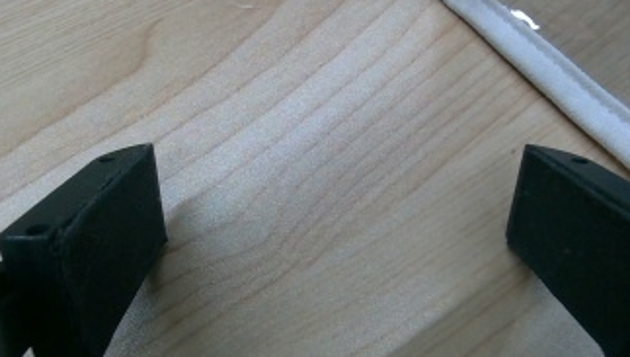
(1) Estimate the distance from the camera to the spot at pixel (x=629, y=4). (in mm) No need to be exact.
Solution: 132 mm
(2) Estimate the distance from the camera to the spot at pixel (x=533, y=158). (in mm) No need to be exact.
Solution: 79 mm
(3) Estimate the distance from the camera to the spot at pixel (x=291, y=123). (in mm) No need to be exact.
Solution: 113 mm
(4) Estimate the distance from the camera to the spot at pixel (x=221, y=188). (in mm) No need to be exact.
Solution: 105 mm
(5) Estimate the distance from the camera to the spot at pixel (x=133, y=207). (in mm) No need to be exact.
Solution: 79 mm
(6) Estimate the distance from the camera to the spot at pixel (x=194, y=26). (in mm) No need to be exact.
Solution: 125 mm
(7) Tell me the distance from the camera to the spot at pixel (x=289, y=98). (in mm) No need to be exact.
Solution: 116 mm
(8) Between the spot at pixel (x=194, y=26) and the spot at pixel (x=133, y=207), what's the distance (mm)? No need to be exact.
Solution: 69 mm
